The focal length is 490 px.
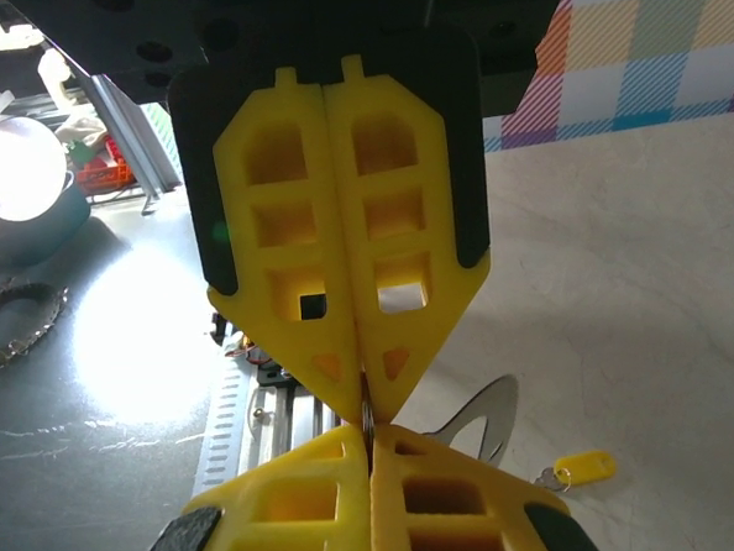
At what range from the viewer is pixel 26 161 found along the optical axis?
58.7 centimetres

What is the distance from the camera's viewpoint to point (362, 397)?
0.295 ft

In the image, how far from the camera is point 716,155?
0.632 metres

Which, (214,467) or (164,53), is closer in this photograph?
(164,53)

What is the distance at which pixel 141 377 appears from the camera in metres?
0.534

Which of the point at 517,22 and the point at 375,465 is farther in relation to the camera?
the point at 517,22

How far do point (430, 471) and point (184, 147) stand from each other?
0.065m

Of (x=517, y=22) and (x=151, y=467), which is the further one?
(x=151, y=467)

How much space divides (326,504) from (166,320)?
569mm

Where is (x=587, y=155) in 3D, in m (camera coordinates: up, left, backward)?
(0.168, -0.308, -0.676)

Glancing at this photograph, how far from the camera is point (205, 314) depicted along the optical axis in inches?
23.05

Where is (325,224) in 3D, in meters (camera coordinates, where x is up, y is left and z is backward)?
(0.009, 0.007, -0.082)

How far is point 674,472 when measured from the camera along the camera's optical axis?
382 millimetres

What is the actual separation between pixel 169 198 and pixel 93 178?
177 millimetres

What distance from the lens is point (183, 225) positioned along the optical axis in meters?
0.717

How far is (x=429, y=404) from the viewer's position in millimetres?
457

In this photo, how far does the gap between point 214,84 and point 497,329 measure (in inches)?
18.14

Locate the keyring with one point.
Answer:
[585,468]
